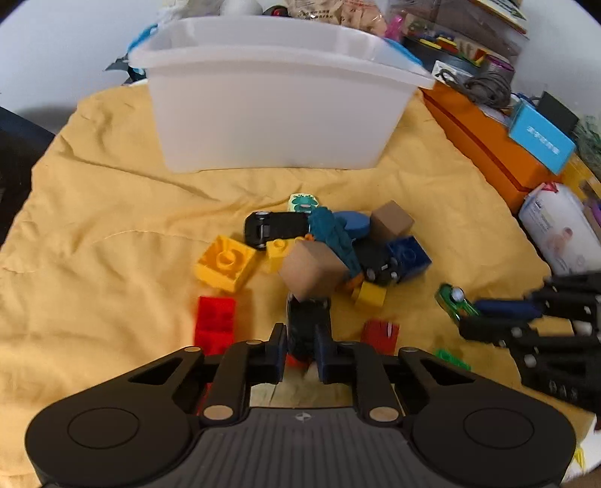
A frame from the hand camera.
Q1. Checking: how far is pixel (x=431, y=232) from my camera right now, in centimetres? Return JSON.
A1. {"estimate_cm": 25.2}

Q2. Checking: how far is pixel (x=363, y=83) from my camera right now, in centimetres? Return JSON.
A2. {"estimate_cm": 19.5}

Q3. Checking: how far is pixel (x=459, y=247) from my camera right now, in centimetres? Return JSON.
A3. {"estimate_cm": 24.8}

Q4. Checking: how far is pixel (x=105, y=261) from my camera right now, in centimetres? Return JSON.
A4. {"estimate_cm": 18.0}

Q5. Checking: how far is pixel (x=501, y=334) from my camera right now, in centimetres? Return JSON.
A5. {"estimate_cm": 14.0}

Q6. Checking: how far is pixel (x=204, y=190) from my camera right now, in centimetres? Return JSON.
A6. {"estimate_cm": 24.1}

